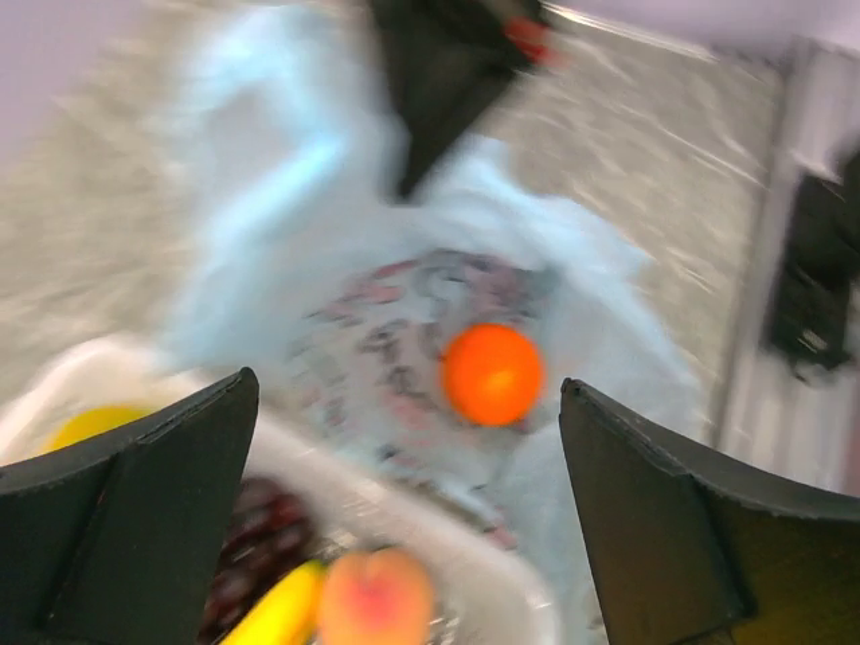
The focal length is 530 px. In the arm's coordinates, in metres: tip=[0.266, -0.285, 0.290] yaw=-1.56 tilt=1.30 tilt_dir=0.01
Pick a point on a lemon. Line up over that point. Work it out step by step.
Lemon: at (94, 422)
Where the gripper would land: (422, 495)
Error right in the image ≈ -0.215 m
Error up in the image ≈ 0.034 m
Image right, in the arm's axes = (cos(yaw), sin(yaw)) = (cos(-1.56), sin(-1.56)) = (0.011, -1.000)
Image up, in the arm's axes = (-sin(yaw), cos(yaw)) = (1.000, 0.011)
Move = error right × image right + error up × image up = -0.215 × (0.011, -1.000) + 0.034 × (1.000, 0.011) = (0.032, 0.215) m
Target = tip + move = (0.266, -0.285) + (0.032, 0.215) = (0.298, -0.070) m
Length of the move = √(0.032² + 0.215²) = 0.217 m
Lined up before moving (within 0.02 m)? 0.217 ≥ 0.02, so no
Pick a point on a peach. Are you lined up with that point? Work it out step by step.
Peach: at (378, 601)
Where the gripper would land: (422, 495)
Error right in the image ≈ -0.024 m
Error up in the image ≈ -0.068 m
Image right, in the arm's axes = (cos(yaw), sin(yaw)) = (cos(-1.56), sin(-1.56)) = (0.011, -1.000)
Image up, in the arm's axes = (-sin(yaw), cos(yaw)) = (1.000, 0.011)
Move = error right × image right + error up × image up = -0.024 × (0.011, -1.000) + (-0.068) × (1.000, 0.011) = (-0.068, 0.023) m
Target = tip + move = (0.266, -0.285) + (-0.068, 0.023) = (0.198, -0.262) m
Length of the move = √((-0.068)² + 0.023²) = 0.072 m
Lined up (within 0.02 m)? 0.072 ≥ 0.02, so no
